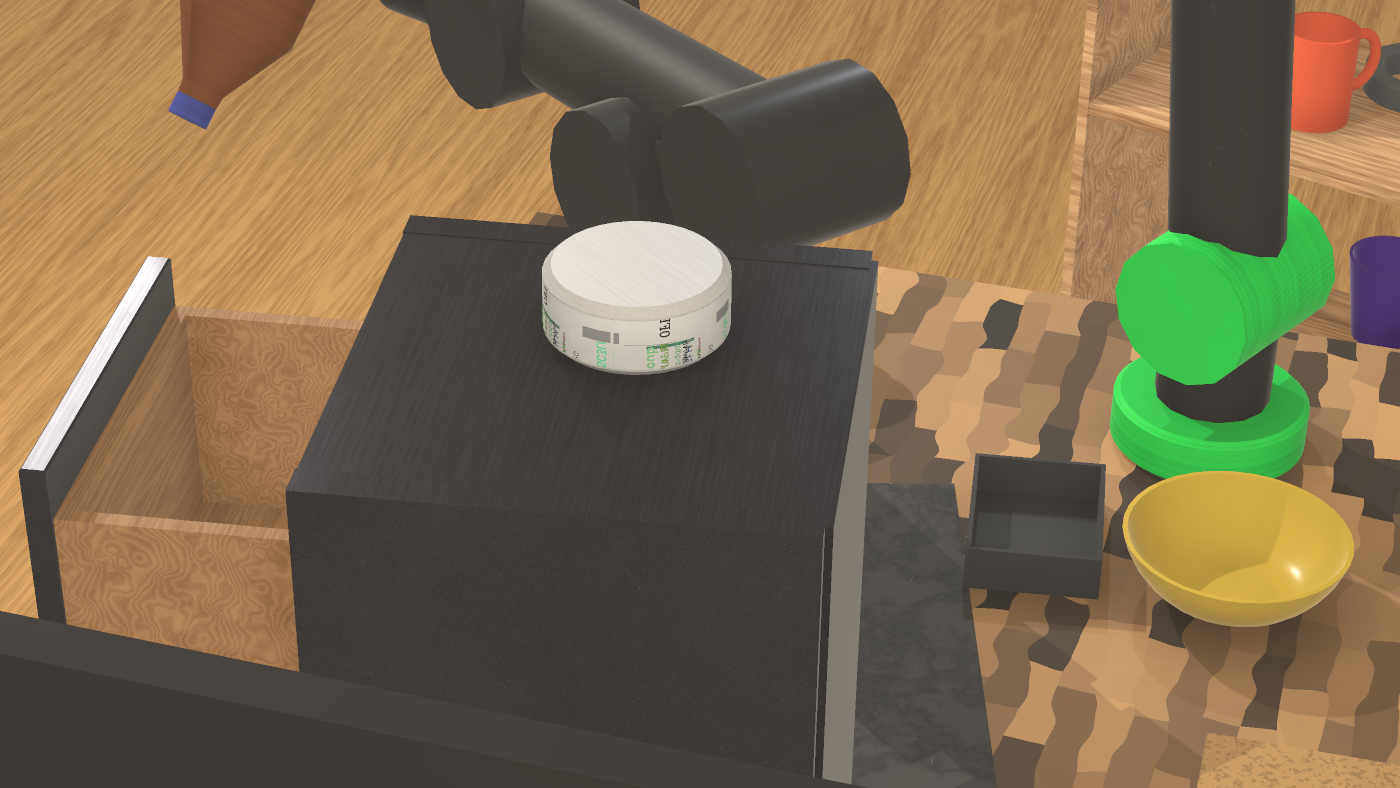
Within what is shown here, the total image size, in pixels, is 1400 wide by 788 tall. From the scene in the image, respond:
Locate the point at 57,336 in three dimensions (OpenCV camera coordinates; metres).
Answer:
(-0.740, -0.066, 3.343)

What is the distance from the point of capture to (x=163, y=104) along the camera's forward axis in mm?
3842

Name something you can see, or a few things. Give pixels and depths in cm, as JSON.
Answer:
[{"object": "bowl", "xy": [1237, 546], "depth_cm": 174.1}]

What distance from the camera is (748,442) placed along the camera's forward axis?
4.067 feet

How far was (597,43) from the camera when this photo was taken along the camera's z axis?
5.781 ft

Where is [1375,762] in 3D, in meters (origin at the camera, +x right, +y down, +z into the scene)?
(0.344, 0.188, 1.480)

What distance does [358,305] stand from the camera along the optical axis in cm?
341.0

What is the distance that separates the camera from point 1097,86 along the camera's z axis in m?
2.65

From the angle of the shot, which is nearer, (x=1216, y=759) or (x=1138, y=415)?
(x=1216, y=759)

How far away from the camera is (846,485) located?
4.122 feet

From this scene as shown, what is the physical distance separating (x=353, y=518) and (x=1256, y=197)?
72.5 cm

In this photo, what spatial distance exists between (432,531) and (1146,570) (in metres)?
0.59

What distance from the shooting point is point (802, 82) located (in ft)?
5.32

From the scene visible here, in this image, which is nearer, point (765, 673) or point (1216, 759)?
point (765, 673)

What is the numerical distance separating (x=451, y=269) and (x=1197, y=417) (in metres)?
0.62

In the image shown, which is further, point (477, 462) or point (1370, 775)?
point (1370, 775)

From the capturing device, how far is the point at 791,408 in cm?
126.3

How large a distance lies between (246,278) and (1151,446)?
1.85m
